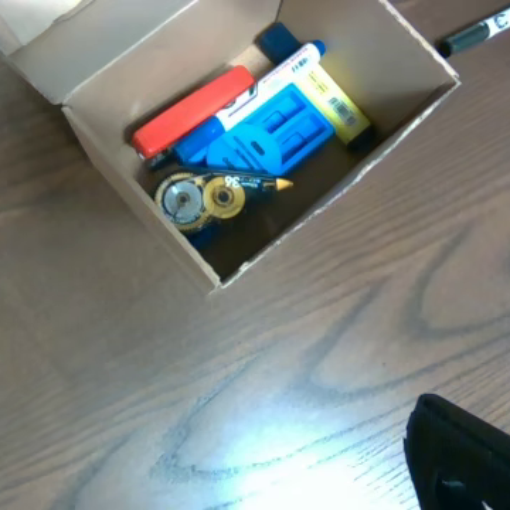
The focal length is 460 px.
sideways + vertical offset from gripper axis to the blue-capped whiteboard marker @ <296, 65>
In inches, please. 3.1 inches right and 1.9 inches up to line up with the blue-capped whiteboard marker @ <296, 65>.
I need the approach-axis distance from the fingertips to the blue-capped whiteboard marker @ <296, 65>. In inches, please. 11.8 inches or so.
